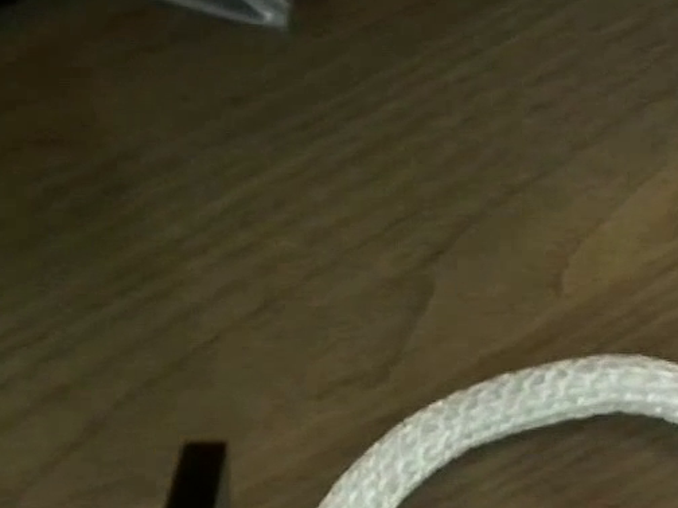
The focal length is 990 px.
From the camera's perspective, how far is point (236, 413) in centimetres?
23.4

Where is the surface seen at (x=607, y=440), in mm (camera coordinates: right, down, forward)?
(64, 45, 235)

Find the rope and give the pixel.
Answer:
[591,385]

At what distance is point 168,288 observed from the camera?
0.23 m

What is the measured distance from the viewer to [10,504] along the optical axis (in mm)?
234

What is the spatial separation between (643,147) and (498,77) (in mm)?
37

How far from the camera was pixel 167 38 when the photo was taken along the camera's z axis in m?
0.23

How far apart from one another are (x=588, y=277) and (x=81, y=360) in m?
0.12

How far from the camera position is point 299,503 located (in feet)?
0.77

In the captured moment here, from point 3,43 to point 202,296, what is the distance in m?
0.07

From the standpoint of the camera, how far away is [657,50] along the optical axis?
23.2 cm

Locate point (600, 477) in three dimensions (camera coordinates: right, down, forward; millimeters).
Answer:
(63, 54, 235)

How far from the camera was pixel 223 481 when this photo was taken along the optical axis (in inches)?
5.51

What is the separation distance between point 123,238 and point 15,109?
38 millimetres

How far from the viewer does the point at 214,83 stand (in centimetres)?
23.1
